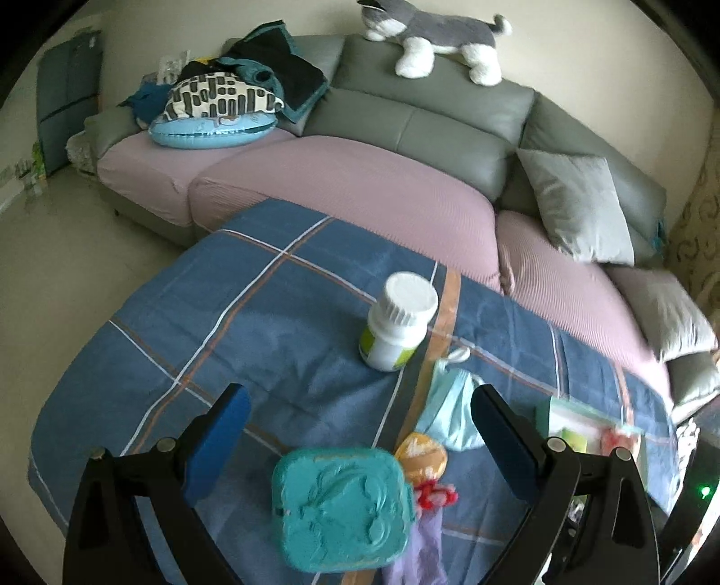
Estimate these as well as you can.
Query: Estimate depth: the spot at pixel (x=425, y=253). [centimeters] Digits only.
Result: 46.3
Query: From this vantage point, how far off is the spot at pixel (x=393, y=320) in centimeters? Digits only.
Result: 23.0
Query: Say the depth of the spot at pixel (x=542, y=325). [centimeters] Digits only.
Result: 38.8
Query: How far is it from the spot at pixel (x=176, y=209) over to the spot at pixel (x=494, y=269) in centimeters? Digits only.
Result: 81.6
Query: In terms of distance to the camera, which is greater: the spot at pixel (x=520, y=142) or the spot at pixel (x=494, y=269)?
Result: spot at pixel (x=520, y=142)
Query: Which has the lower depth value, the spot at pixel (x=176, y=209) or the spot at pixel (x=434, y=451)?
Result: spot at pixel (x=434, y=451)
